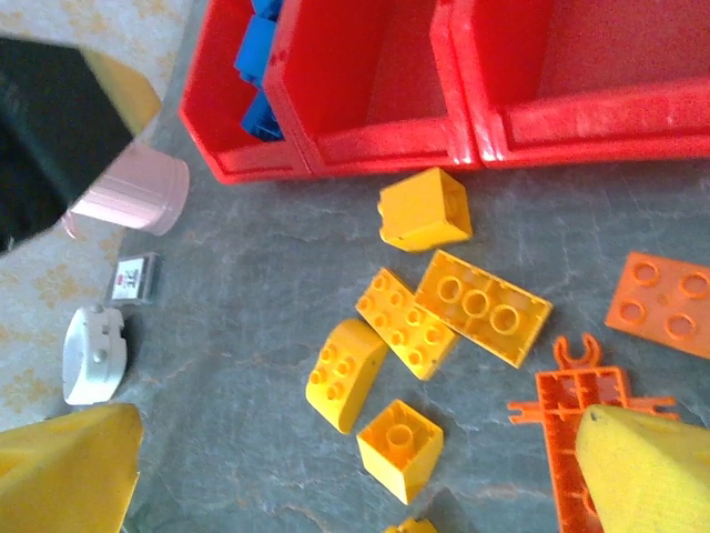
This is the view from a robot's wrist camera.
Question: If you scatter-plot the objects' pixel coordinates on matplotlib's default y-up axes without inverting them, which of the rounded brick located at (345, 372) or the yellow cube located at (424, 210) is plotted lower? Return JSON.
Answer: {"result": "the yellow cube"}

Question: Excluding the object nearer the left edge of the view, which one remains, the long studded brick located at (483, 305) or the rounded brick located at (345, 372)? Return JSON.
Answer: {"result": "the long studded brick"}

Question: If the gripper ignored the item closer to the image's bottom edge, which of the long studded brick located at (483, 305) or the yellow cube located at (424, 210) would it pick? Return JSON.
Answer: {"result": "the yellow cube"}

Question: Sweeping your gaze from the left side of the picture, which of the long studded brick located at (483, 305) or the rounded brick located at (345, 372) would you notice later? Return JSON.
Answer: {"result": "the long studded brick"}

